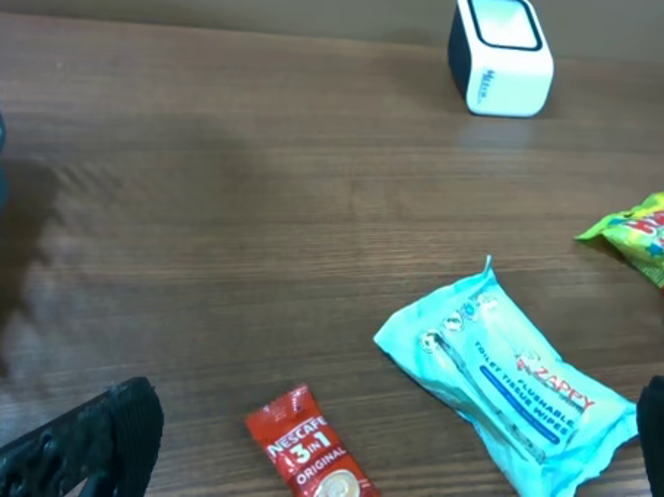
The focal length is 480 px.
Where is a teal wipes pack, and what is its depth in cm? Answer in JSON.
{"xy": [459, 338], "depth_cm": 25.1}
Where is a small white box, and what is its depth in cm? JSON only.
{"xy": [499, 50], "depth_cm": 46.4}
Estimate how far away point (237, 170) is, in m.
0.369
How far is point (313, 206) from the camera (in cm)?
35.1
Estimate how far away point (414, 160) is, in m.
0.416
